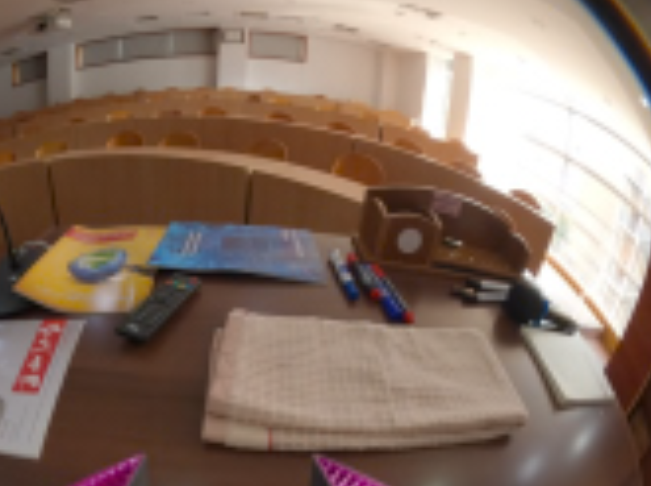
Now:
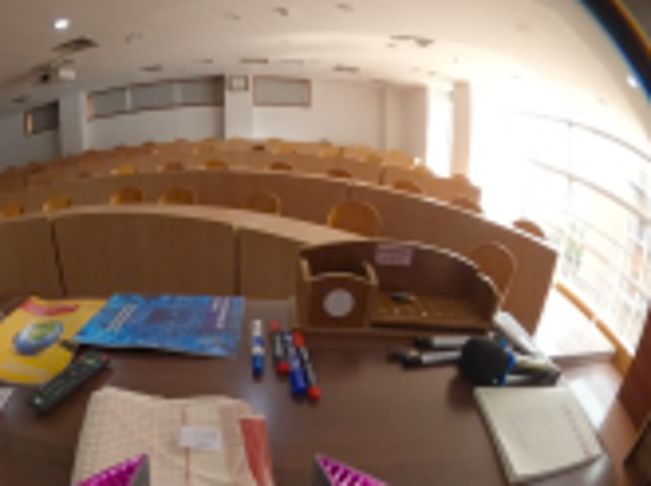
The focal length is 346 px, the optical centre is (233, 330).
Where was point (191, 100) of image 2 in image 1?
[184, 50]
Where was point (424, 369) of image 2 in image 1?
[478, 306]
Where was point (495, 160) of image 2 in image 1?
[491, 130]
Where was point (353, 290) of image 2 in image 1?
[422, 230]
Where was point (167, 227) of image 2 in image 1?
[174, 169]
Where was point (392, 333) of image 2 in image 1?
[449, 274]
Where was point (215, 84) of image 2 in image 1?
[209, 36]
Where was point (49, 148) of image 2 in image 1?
[35, 98]
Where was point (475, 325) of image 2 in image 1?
[509, 275]
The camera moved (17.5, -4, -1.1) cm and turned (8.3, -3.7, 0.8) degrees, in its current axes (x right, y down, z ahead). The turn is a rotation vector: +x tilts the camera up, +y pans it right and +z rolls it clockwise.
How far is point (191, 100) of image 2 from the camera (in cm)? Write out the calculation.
In image 1: (184, 50)
Lens distortion: too large to triangulate
Estimated depth ~ 585.3 cm
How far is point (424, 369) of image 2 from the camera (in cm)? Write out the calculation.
In image 1: (478, 306)
Lens distortion: too large to triangulate
Estimated depth ~ 48.9 cm
